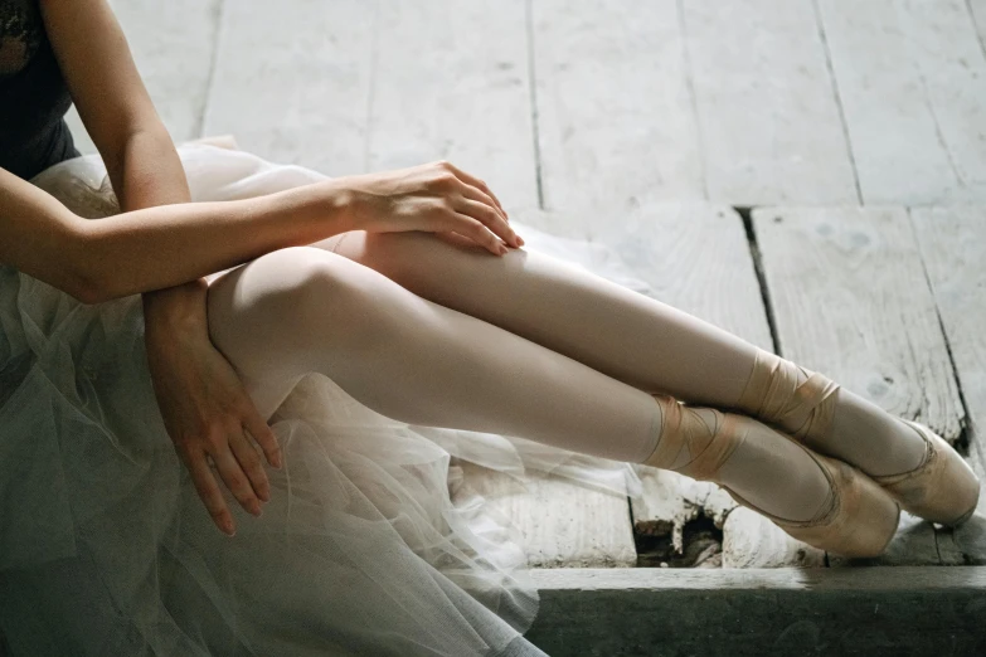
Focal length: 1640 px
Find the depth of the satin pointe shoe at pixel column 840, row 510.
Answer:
The satin pointe shoe at pixel column 840, row 510 sits about 1.36 meters away.
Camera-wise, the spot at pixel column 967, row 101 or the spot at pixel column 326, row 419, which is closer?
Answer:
Pretty sure it's the spot at pixel column 326, row 419.
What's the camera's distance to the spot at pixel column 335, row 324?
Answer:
About 1.25 meters from the camera.
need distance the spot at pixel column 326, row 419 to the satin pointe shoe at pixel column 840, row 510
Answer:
Around 0.43 meters.
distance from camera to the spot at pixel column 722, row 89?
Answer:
Somewhere near 1.95 meters.
